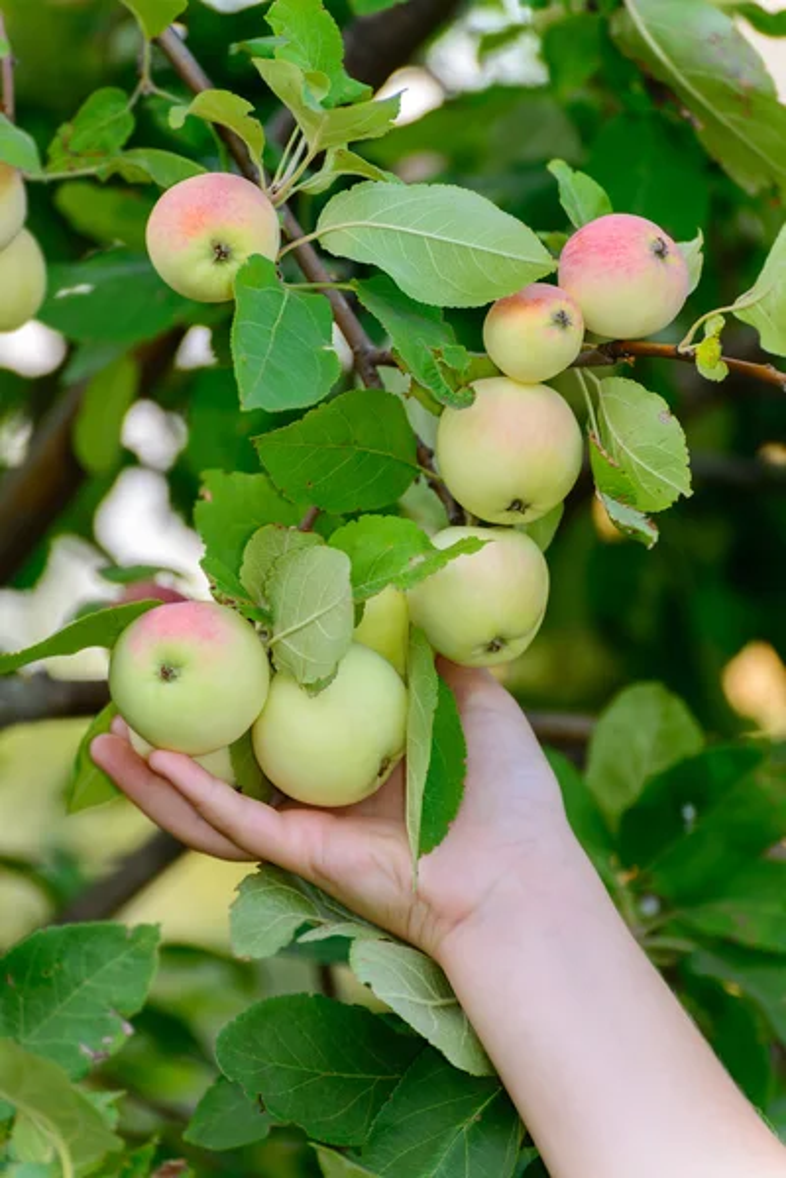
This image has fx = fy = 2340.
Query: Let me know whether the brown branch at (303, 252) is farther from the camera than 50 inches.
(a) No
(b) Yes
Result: (a) No
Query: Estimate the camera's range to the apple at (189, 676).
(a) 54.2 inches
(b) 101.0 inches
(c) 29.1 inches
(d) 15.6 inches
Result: (c) 29.1 inches
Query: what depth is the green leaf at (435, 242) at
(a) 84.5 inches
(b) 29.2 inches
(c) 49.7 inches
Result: (b) 29.2 inches
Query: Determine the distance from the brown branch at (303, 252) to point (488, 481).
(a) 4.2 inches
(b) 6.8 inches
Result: (a) 4.2 inches
